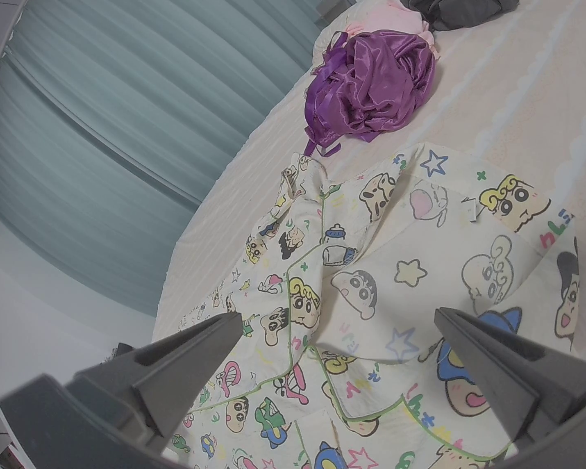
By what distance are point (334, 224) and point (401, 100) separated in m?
0.160

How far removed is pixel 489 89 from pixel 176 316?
2.814 feet

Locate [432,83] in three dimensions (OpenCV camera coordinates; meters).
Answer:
(0.182, -0.203, 0.200)

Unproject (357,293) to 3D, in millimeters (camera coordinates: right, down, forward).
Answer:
(53, 51, 174)

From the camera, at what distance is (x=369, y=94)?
0.215m

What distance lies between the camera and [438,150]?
0.467 feet

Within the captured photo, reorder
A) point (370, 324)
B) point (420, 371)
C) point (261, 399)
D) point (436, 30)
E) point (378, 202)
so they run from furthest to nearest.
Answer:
point (436, 30)
point (261, 399)
point (378, 202)
point (370, 324)
point (420, 371)

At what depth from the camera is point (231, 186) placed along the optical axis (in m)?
0.801

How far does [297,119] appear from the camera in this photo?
1.865 ft

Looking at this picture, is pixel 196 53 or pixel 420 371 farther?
pixel 196 53

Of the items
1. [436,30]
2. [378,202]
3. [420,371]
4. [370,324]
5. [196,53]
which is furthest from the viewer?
[196,53]

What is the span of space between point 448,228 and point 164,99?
1655mm

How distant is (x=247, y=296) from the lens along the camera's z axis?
307mm

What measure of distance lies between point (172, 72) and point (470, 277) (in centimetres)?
168.1

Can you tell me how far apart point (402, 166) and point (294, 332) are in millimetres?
178

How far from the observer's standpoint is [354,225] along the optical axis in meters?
0.200

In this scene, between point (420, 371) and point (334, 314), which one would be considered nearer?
point (420, 371)

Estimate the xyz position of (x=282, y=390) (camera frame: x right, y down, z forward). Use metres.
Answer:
(-0.015, 0.150, 0.184)

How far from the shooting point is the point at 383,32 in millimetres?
203

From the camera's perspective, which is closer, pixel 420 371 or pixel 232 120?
pixel 420 371

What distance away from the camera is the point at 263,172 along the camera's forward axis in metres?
0.548

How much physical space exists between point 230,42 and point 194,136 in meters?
0.659

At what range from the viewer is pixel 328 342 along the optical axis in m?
0.174
